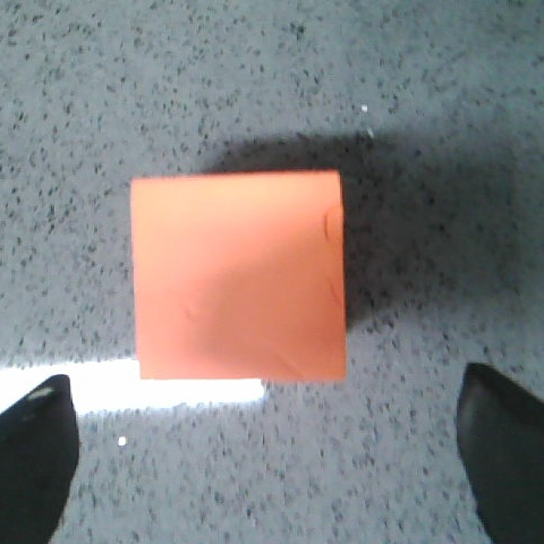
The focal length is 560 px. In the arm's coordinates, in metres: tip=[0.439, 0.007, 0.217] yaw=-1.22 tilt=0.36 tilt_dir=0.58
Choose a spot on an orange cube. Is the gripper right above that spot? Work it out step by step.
Orange cube: pixel (240, 288)
Where the gripper would land: (292, 366)
Gap right in the image: about -0.014 m
Gap up in the image: about 0.023 m
Image right, in the arm's axes = (cos(yaw), sin(yaw)) = (cos(-1.22), sin(-1.22)) = (0.344, -0.939)
Image up, in the arm's axes = (-sin(yaw), cos(yaw)) = (0.939, 0.344)
Move = gap right * image right + gap up * image up = -0.014 * (0.344, -0.939) + 0.023 * (0.939, 0.344) = (0.017, 0.021) m
New position = tip + move = (0.439, 0.007) + (0.017, 0.021) = (0.456, 0.028) m
Length of the move = sqrt(0.017^2 + 0.021^2) = 0.027 m
Lined up (within 0.02 m)? 0.027 >= 0.02, so no
